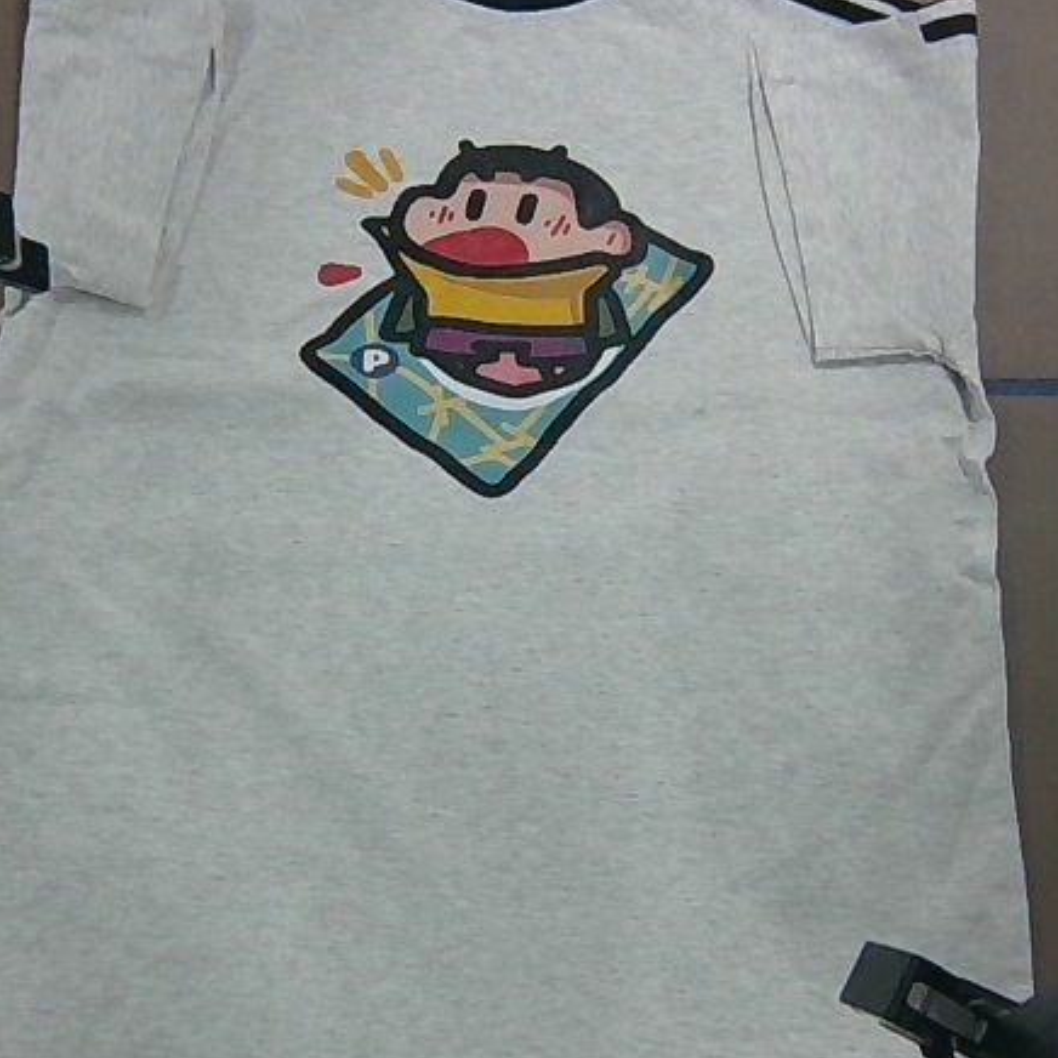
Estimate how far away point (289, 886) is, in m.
0.80
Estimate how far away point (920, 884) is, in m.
0.81
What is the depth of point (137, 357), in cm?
90.1
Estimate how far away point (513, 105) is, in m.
0.96
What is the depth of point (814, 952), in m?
0.79
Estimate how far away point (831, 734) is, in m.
0.83
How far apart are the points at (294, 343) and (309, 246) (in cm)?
6.2
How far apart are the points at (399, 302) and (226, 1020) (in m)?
0.38
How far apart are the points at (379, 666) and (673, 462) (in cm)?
18.6
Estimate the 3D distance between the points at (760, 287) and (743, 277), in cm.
1.2
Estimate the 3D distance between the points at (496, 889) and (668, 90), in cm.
46.8
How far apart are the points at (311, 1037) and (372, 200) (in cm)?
44.9
